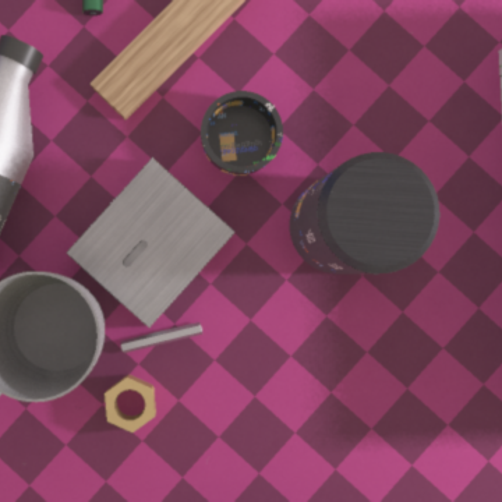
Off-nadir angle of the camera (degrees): 5
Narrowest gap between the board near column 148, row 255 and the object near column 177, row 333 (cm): 0.5
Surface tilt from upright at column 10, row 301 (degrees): 7
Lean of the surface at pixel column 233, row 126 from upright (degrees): 90
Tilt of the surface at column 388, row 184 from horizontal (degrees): 0
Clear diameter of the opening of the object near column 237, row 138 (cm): 4.7
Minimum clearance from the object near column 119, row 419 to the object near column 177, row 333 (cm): 1.5
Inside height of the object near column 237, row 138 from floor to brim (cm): 2.2
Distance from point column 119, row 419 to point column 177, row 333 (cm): 6.9
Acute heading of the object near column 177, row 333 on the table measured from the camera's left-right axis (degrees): 14
